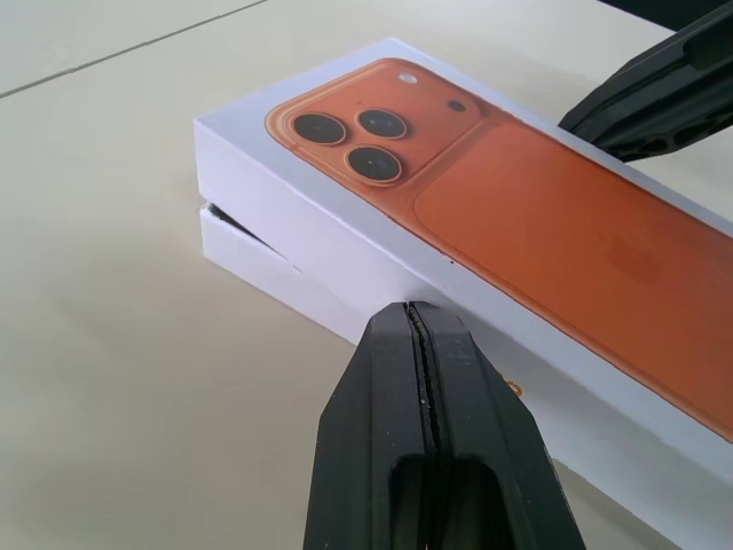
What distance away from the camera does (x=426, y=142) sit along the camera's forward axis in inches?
5.11

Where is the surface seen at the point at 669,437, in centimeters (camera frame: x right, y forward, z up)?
(5.9, 8.7, -3.1)

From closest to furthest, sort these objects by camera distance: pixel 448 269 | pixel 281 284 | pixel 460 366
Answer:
pixel 460 366
pixel 448 269
pixel 281 284

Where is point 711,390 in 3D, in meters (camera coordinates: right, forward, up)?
(0.073, 0.095, -0.024)

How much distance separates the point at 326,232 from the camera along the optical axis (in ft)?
0.349

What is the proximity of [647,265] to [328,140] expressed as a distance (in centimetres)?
9.1

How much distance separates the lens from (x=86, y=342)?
12.2cm

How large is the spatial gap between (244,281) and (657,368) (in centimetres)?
11.5

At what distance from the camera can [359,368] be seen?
7.3cm

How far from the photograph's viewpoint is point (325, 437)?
6.4 centimetres

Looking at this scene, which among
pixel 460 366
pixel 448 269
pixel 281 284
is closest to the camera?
pixel 460 366

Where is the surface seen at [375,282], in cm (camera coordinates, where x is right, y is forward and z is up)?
(0.2, 10.7, -0.1)

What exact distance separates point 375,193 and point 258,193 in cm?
2.9

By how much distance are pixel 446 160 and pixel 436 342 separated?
0.068m

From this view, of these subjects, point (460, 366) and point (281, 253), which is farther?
point (281, 253)

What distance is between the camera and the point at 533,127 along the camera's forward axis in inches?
5.94

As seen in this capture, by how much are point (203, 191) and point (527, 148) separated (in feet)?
0.326

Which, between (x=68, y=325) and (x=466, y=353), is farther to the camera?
(x=68, y=325)

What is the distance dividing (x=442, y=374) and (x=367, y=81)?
109mm

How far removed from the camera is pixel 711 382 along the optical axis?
0.315 feet

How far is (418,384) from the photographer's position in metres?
0.066

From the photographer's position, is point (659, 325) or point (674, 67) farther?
point (674, 67)

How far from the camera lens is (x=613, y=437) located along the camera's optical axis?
0.094 meters
